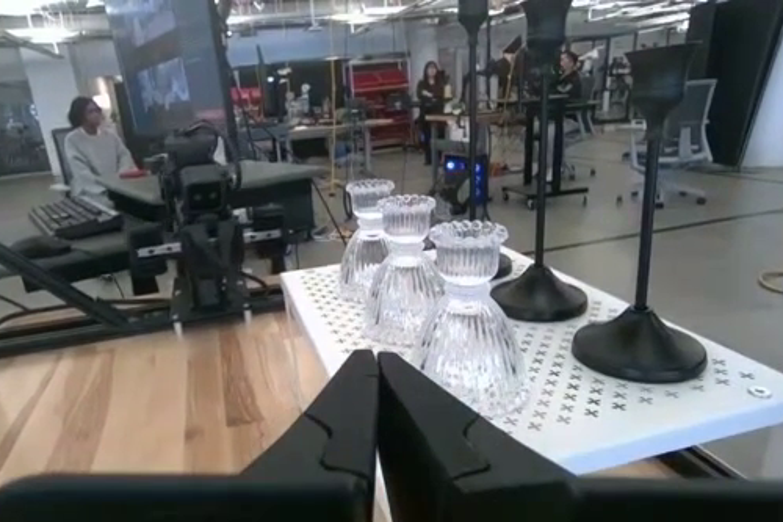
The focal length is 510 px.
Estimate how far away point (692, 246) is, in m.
3.264
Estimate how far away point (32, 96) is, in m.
3.885
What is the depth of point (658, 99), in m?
0.256
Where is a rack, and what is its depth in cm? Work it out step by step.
Location: (378, 77)
Edges: (376, 59), (384, 147)
Apparent size = sqrt((384 - 376)^2 + (147 - 59)^2) = 88 px
True size ≈ 78.9 cm
Depth = focal length * true size / apparent size = 510 * 78.9 / 88 = 457.3 cm
